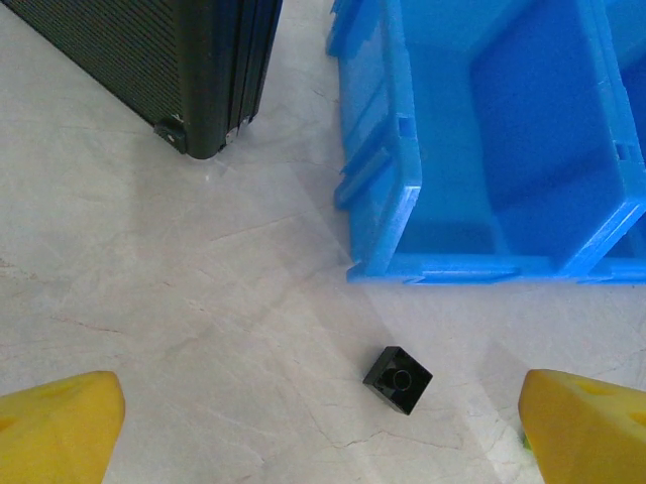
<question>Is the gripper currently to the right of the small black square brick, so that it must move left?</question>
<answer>No.</answer>
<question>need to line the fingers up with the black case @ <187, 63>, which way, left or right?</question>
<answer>left</answer>
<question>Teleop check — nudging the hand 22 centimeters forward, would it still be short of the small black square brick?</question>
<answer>No.</answer>
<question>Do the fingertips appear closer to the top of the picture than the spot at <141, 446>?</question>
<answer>Yes.</answer>
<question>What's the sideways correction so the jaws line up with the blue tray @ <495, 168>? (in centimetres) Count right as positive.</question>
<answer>14.9</answer>
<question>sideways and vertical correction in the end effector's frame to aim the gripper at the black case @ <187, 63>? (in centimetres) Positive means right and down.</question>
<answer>(-5.8, -6.8)</answer>
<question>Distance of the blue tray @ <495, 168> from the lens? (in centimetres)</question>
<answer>33.1</answer>
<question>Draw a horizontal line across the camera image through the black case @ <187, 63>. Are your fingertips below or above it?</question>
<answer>Below.</answer>
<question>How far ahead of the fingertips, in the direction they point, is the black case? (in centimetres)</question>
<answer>12.4</answer>
